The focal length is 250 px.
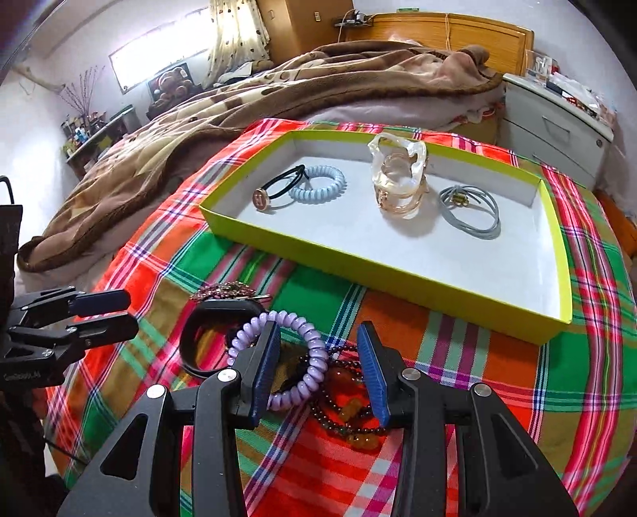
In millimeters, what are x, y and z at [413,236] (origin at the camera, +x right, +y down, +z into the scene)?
(70, -22, 166)

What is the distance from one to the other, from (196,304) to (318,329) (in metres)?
0.082

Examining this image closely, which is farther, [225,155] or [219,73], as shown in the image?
[219,73]

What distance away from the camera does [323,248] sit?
13.5 cm

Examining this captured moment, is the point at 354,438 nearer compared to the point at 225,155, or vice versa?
the point at 354,438

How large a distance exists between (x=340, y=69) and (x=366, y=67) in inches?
4.05

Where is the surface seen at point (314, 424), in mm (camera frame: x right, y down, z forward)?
(-1, 80, 107)

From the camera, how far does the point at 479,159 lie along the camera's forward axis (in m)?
0.171

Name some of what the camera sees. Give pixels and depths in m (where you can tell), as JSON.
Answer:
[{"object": "white floor", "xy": [382, 247], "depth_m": 0.165}, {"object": "pale blue spiral hair tie", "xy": [318, 184]}, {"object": "round lettered charm", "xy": [260, 199], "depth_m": 0.207}]

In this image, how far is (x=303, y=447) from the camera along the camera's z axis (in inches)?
3.94

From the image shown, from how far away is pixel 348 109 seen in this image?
44.1 cm

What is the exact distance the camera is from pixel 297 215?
0.200 metres

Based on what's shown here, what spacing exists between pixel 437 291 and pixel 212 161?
337 millimetres

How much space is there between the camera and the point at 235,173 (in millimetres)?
212

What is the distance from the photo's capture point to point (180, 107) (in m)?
1.058

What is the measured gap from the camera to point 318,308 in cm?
14.8

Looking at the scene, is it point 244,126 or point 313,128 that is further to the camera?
point 244,126

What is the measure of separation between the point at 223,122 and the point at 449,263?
1.794ft
